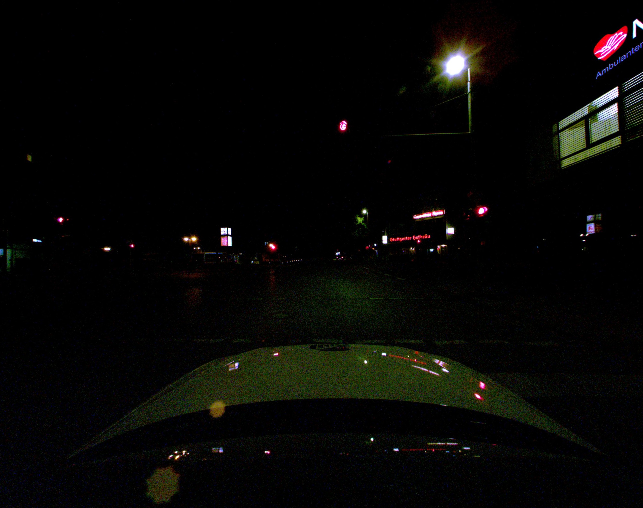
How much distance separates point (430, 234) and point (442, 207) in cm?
388

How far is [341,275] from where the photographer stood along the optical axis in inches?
684

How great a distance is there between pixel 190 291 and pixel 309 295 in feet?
19.4

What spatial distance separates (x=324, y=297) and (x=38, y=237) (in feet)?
126

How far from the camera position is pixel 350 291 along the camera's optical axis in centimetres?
998

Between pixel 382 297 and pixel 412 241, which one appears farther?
pixel 412 241

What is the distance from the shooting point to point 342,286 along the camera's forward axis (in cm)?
1150

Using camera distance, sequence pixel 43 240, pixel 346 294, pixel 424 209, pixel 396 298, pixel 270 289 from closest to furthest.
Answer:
1. pixel 396 298
2. pixel 346 294
3. pixel 270 289
4. pixel 43 240
5. pixel 424 209

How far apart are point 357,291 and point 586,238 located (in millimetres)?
14009

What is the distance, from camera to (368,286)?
1157cm

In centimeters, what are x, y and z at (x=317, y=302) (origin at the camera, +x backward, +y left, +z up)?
(-763, 27, -156)

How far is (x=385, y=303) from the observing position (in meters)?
7.37

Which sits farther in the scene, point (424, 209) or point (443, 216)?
point (424, 209)

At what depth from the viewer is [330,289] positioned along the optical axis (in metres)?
10.4

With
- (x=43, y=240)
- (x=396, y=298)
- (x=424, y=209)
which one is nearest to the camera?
(x=396, y=298)

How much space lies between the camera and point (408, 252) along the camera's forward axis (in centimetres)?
4018

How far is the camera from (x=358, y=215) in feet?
124

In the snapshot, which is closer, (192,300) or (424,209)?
(192,300)

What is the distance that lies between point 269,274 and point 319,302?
14073 mm

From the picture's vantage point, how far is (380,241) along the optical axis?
164 feet

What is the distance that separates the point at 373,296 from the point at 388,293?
0.97 metres

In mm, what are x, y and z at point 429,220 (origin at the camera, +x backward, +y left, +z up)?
(-38166, -16451, 4946)

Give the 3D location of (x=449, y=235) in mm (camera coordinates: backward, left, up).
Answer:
(-32983, -16867, 2311)
